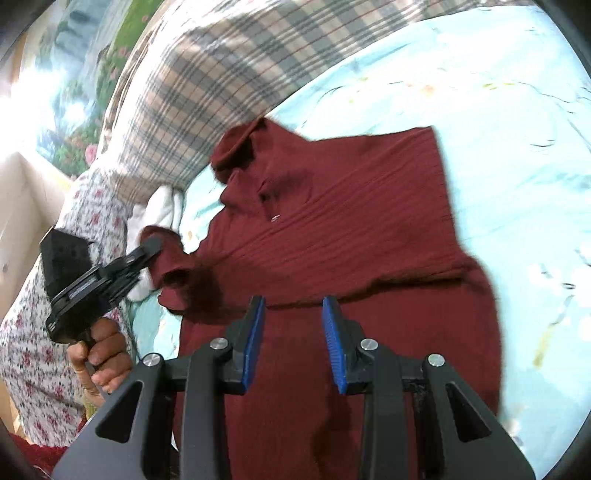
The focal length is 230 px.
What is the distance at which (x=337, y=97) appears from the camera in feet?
1.067

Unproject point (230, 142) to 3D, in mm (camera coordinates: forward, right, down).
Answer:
(437, -131, -215)

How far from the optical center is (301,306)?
0.233 m

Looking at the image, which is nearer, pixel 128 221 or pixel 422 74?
pixel 422 74

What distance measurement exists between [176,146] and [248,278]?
17.75 inches

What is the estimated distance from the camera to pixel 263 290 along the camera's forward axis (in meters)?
0.277

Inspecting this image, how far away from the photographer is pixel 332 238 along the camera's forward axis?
241 mm

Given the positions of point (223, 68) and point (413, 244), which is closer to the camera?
point (413, 244)

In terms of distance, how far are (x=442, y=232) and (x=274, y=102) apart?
1.396 feet

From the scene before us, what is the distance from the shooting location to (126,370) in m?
0.164

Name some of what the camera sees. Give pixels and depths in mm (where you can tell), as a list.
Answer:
- dark red sweater (351, 222): 231 mm
- plaid pillow (207, 85): 380 mm
- flowered quilt (31, 363)
- light blue flowered sheet (480, 111)

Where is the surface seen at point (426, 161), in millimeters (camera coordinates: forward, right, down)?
(188, 134, -82)

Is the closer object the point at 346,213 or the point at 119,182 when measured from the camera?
the point at 346,213

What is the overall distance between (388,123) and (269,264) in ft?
0.814

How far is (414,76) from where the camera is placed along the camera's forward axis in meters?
0.225

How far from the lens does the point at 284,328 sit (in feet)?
0.767

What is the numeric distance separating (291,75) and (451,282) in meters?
0.447

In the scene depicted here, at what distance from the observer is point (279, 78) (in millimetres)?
370
